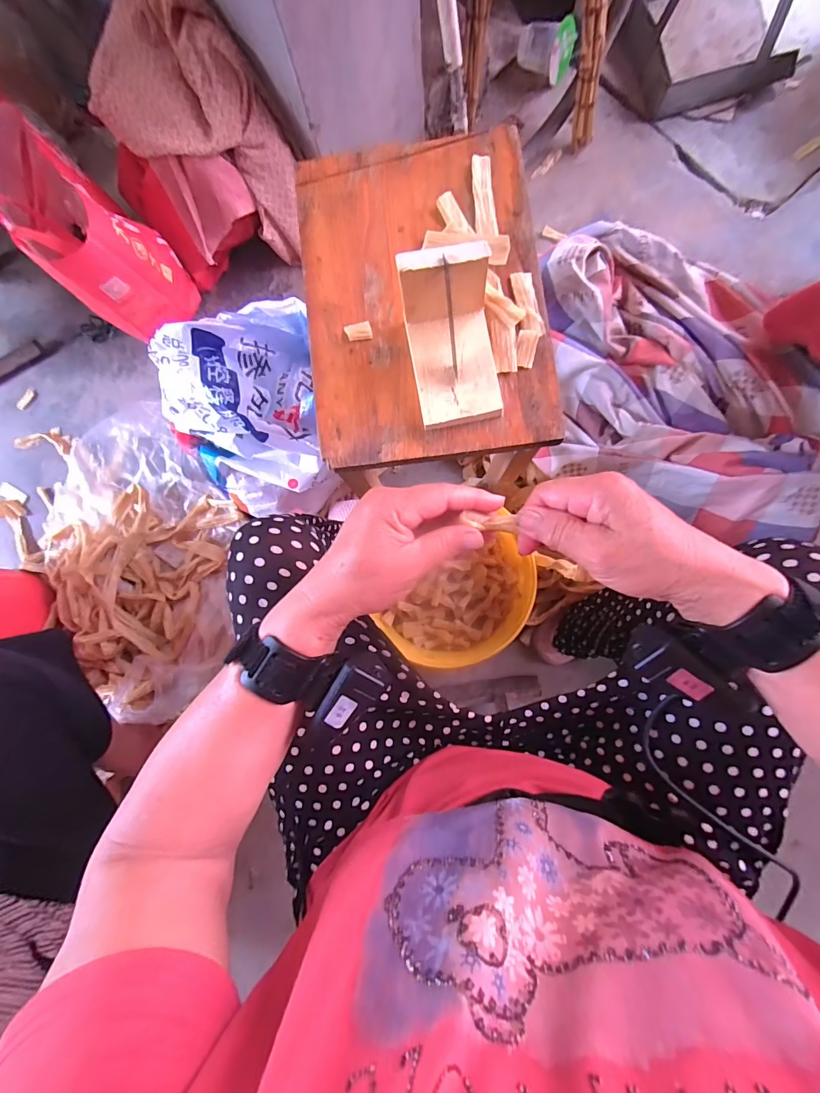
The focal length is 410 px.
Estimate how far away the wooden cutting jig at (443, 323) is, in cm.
36.6
